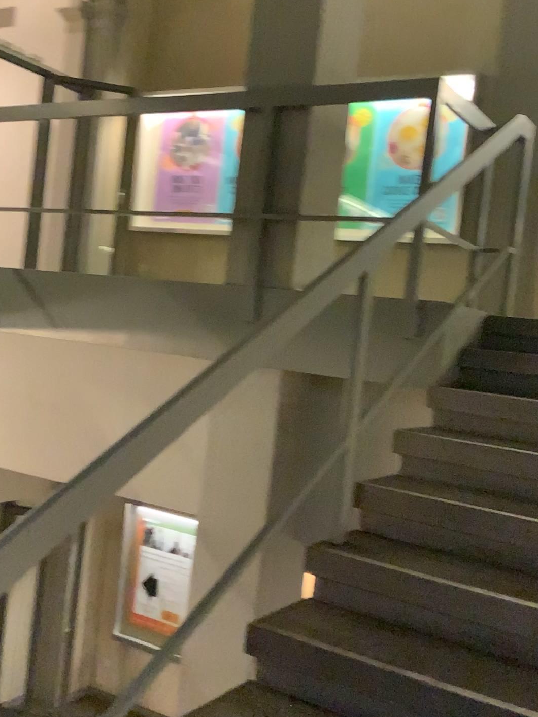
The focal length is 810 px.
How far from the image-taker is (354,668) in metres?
2.03

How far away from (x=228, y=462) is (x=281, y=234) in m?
1.08

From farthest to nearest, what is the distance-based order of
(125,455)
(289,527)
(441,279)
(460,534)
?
(289,527)
(441,279)
(460,534)
(125,455)

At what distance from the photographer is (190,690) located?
3.60 m

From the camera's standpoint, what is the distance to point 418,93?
343 centimetres

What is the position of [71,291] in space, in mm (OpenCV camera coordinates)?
(-1051, -360, 4388)

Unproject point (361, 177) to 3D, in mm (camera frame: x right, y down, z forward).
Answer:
(432, -849, 3777)

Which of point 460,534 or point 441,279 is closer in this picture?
point 460,534

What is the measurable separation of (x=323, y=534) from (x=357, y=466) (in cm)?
37

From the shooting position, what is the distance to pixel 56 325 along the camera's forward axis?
4.27 m

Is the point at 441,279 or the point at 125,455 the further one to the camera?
the point at 441,279

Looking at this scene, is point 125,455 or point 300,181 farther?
point 300,181

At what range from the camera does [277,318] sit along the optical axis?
6.95 feet

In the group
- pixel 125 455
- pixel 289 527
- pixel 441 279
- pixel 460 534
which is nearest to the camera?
pixel 125 455

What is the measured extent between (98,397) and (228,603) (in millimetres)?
1497

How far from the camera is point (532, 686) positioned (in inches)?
76.9

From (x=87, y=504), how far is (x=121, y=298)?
9.01 feet

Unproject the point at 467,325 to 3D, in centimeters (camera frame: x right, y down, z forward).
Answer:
(87, -14, 351)

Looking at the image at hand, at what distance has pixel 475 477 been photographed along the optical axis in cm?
272

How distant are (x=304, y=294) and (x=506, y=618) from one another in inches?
40.1

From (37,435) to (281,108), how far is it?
8.04ft

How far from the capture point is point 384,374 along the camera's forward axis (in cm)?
327

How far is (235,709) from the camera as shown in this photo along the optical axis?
203 centimetres
